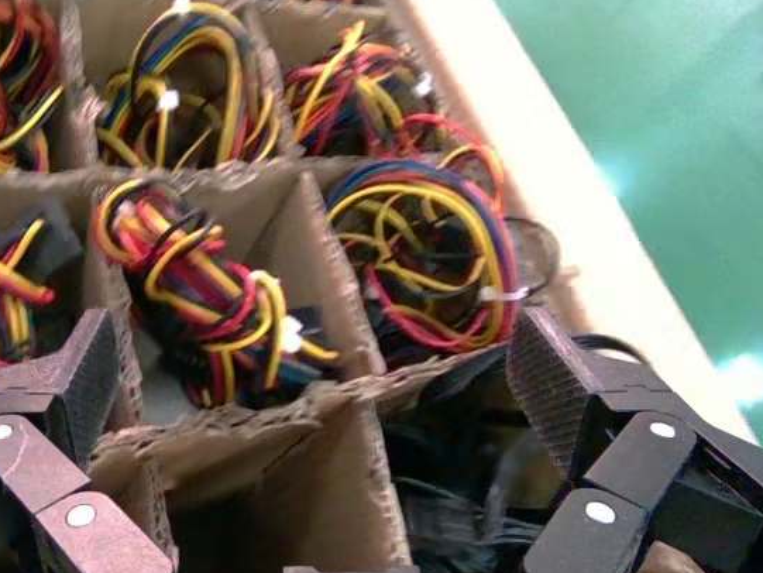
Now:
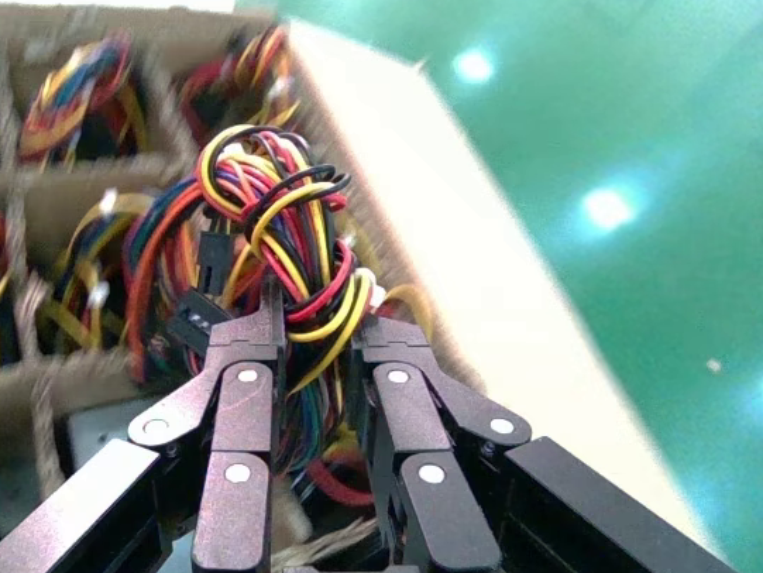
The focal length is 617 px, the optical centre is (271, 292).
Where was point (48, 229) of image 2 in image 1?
[98, 53]
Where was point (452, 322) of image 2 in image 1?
[519, 184]
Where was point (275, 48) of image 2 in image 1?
out of view
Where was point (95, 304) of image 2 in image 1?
[163, 113]
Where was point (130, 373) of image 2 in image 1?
[202, 189]
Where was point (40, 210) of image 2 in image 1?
[94, 24]
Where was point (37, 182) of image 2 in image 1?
out of view
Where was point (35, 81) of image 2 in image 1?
out of view
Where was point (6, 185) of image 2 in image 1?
out of view
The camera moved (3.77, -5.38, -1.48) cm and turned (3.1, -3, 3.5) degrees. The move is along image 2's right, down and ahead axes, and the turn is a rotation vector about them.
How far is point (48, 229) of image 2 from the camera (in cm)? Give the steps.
Same point in image 1: (98, 53)
Lens distortion: small
With the camera's turn undone = (98, 53) rotated by (-3.1, 3, -3.5) degrees = (122, 103)
Disparity in y = 103 - 229 = -126 px
Pixels from centre = 103 - 292 = -189 px
Depth = (focal length * move down - pixels from centre * move ahead) / disparity = (617 * (-5.38) - (-189) * (-1.48)) / (-126) = (-3319.46 - 279.72) / (-126) = -3599.18 / (-126) = 28.6 cm
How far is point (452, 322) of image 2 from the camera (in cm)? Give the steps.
Same point in image 1: (519, 184)
Lens distortion: small
With the camera's turn undone = (519, 184) rotated by (-3.1, 3, -3.5) degrees = (549, 200)
Disparity in y = 200 - 322 = -122 px
Pixels from centre = 200 - 292 = -92 px
Depth = (focal length * move down - pixels from centre * move ahead) / disparity = (617 * (-5.38) - (-92) * (-1.48)) / (-122) = (-3319.46 - 136.16) / (-122) = -3455.62 / (-122) = 28.3 cm
